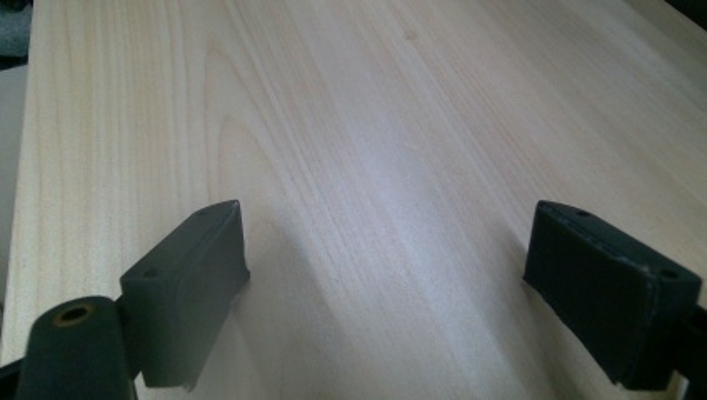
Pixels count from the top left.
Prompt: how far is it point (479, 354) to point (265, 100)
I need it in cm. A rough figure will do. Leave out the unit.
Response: 11

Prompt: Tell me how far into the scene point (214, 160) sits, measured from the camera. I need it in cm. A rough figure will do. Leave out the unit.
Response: 12

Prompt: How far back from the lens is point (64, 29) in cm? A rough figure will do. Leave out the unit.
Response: 16

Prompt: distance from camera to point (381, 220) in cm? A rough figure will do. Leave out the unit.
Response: 11

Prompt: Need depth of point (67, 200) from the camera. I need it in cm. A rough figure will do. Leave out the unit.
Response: 11

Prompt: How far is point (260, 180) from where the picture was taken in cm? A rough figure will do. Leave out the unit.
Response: 12

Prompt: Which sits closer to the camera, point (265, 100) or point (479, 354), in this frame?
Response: point (479, 354)

